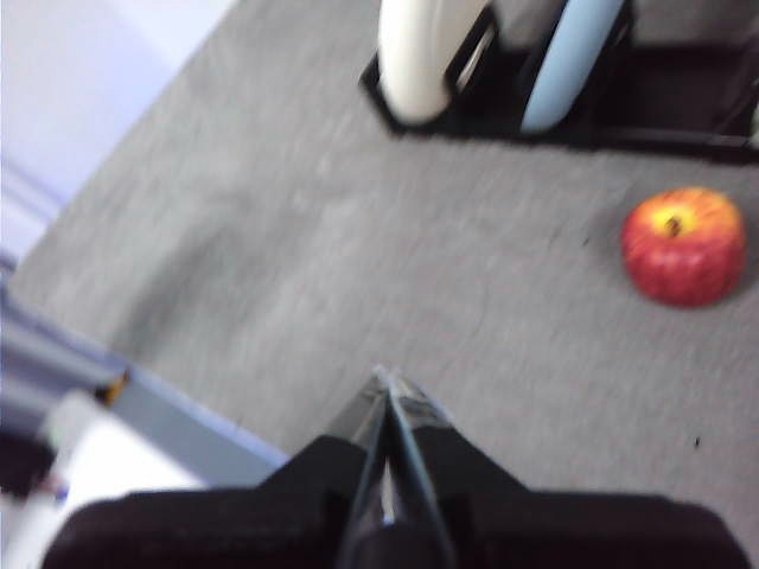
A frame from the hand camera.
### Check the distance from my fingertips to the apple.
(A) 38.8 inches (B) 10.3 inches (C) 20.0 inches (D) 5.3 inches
(B) 10.3 inches

